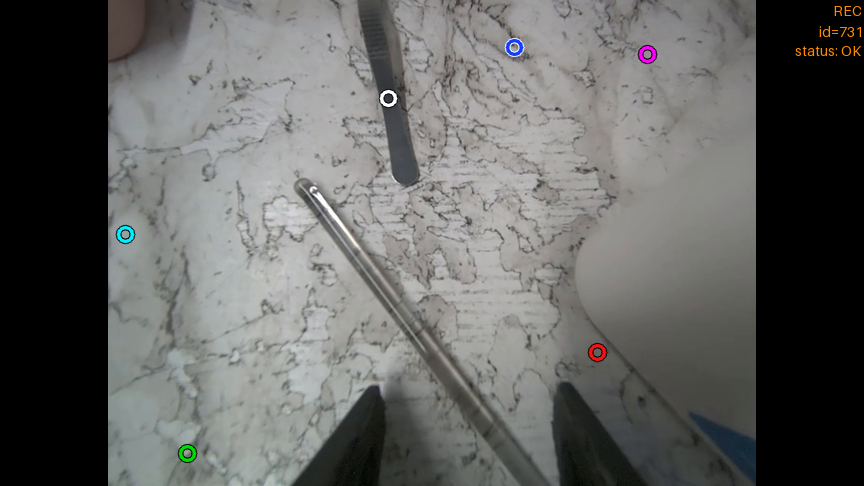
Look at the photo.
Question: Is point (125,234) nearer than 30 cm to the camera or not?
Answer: Yep

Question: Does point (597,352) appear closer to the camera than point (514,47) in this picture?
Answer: Yep

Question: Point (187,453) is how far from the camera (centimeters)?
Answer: Roughly 10.3 cm

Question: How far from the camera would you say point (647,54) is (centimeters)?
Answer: Roughly 13.5 cm

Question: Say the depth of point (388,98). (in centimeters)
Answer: Roughly 12.8 cm

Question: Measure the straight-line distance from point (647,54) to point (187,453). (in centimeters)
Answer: Roughly 22.3 cm

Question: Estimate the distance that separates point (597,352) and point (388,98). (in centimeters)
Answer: Roughly 11.9 cm

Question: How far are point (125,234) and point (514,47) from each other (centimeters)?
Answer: Roughly 16.1 cm

